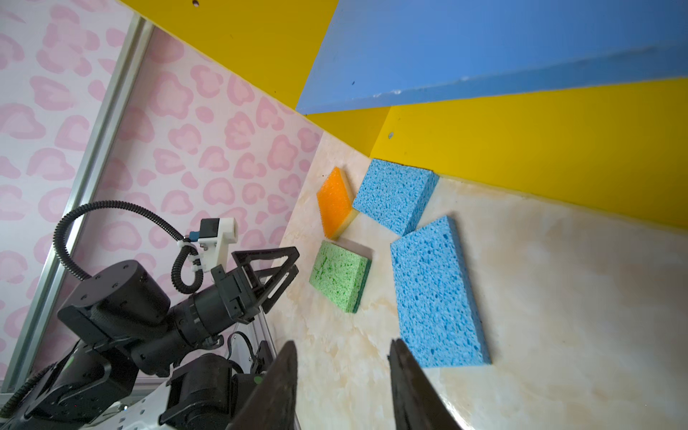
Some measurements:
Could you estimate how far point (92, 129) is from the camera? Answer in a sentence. The depth is 0.478m.
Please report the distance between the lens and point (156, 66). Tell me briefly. Around 0.501m.
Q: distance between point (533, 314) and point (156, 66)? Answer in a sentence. That's roughly 0.713m.
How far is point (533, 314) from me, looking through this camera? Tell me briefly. Close to 0.170m.
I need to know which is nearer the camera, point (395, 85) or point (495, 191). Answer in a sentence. The closer one is point (395, 85).
